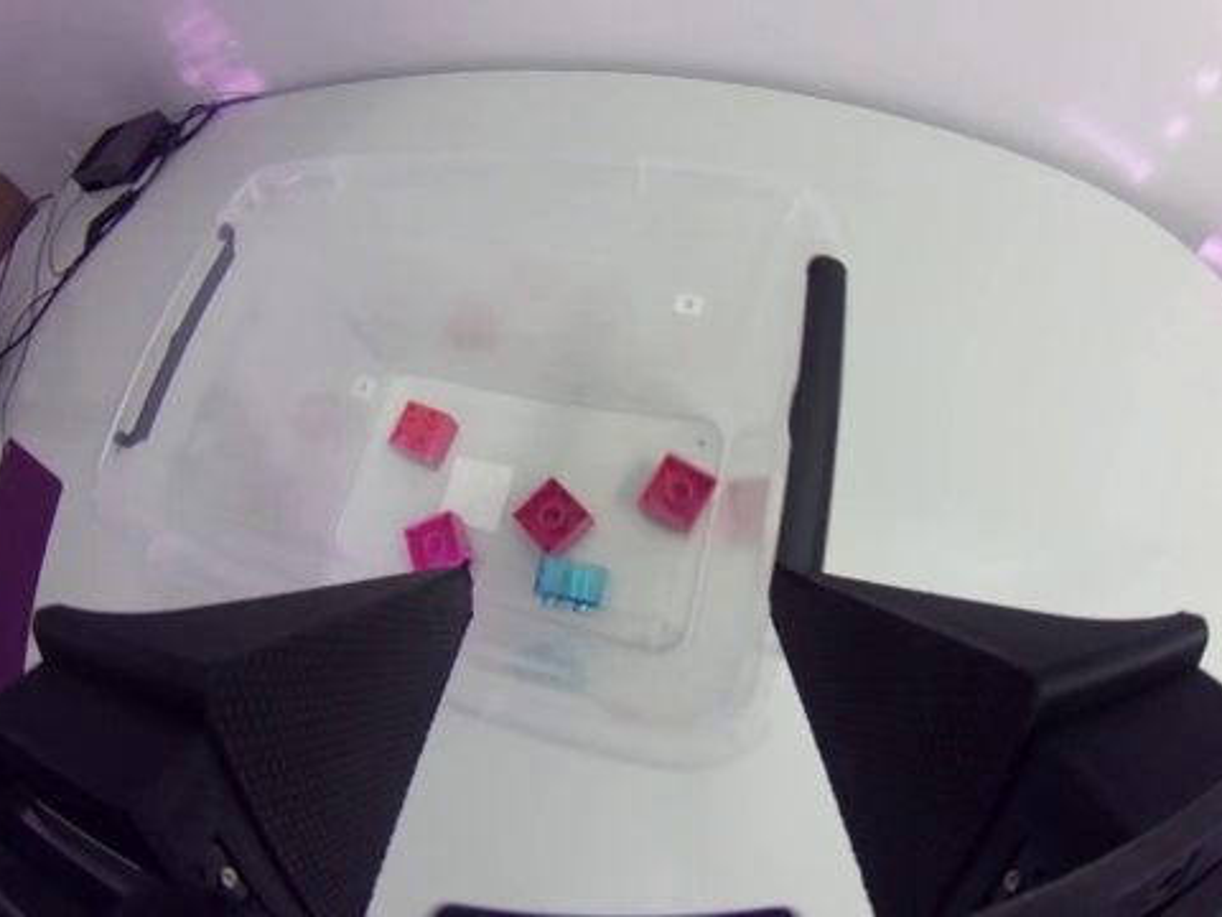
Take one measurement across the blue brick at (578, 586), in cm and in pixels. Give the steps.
Real size ≈ 3.5 cm
Edge pixels: (535, 575), (606, 594)
Apparent size = √((606 − 535)² + (594 − 575)²) = 73 px
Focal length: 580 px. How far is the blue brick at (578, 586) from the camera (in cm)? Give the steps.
Distance from the camera = focal length × real size ÷ apparent size = 580 × 3.5 ÷ 73 = 27.8 cm
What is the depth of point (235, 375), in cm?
40.4
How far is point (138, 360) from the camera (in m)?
0.43
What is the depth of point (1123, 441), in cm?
30.7
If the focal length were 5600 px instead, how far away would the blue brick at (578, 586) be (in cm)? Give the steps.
Distance from the camera = focal length × real size ÷ apparent size = 5600 × 3.5 ÷ 73 = 268.5 cm
